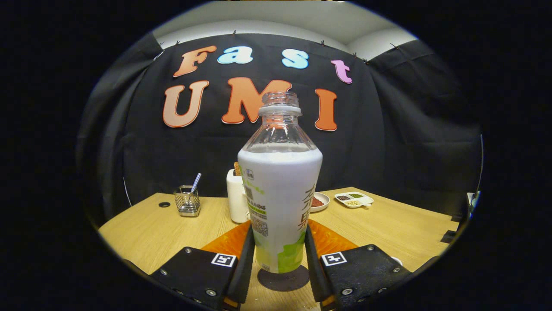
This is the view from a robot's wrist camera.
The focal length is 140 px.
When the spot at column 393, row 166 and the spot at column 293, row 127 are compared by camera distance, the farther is the spot at column 393, row 166.
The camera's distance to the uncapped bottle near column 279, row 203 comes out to 85 mm.
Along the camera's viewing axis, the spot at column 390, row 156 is 937 mm out.
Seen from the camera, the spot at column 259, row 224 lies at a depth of 98 mm.
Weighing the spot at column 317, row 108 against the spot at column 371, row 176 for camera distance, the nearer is the spot at column 317, row 108.
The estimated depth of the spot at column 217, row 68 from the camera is 564 mm.
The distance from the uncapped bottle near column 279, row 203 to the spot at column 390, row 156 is 1275 mm.
